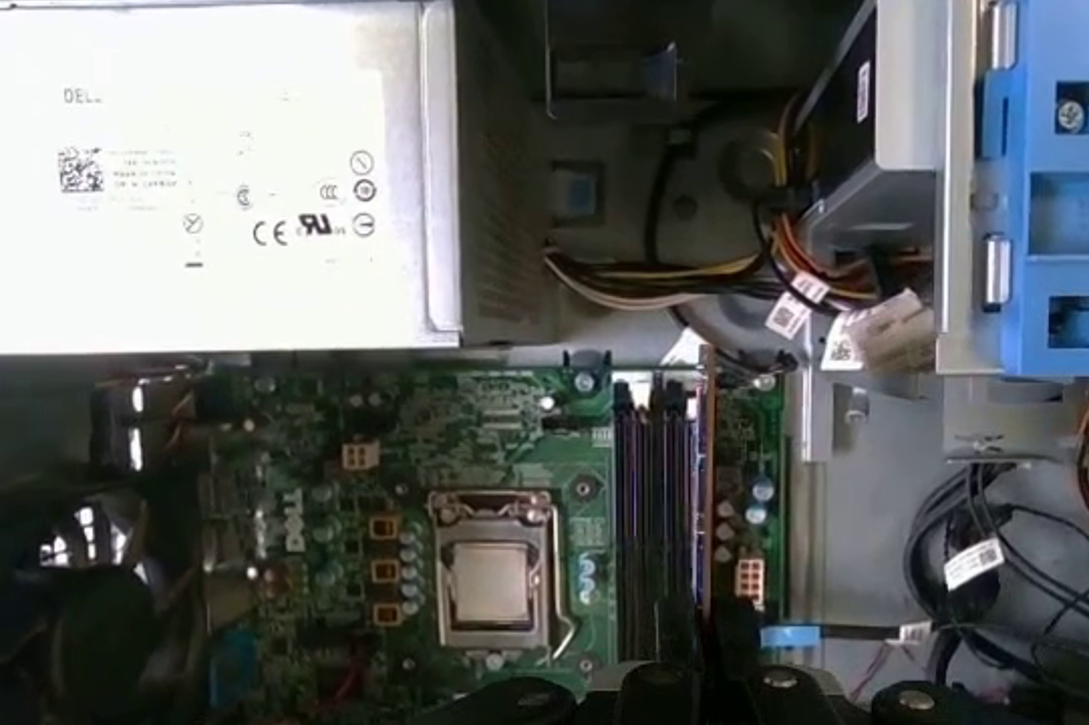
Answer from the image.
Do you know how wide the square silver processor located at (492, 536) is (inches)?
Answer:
Roughly 1.9 inches
